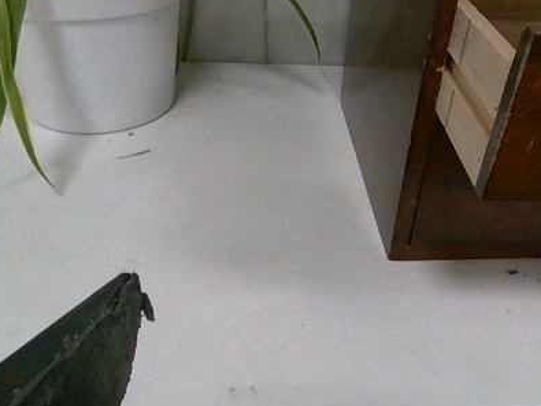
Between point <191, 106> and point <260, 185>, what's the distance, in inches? Somewhere around 6.5 in.
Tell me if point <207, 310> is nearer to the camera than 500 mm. yes
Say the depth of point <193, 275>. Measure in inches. Depth: 14.6 in.
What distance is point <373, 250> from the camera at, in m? Roughly 0.391 m from the viewpoint.
